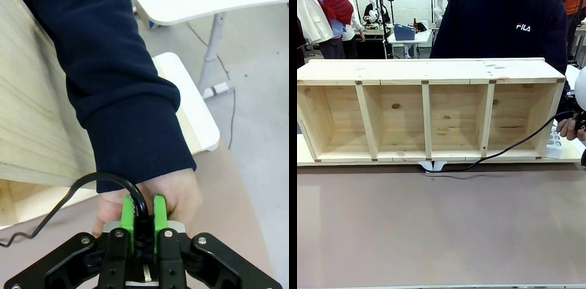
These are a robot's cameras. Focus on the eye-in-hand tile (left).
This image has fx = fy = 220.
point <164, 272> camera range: 74 mm.
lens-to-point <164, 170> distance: 159 mm.
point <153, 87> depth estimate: 174 mm.
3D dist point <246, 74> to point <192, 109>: 1334 mm.
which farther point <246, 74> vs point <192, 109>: Point <246, 74>.
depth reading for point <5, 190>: 333 mm.
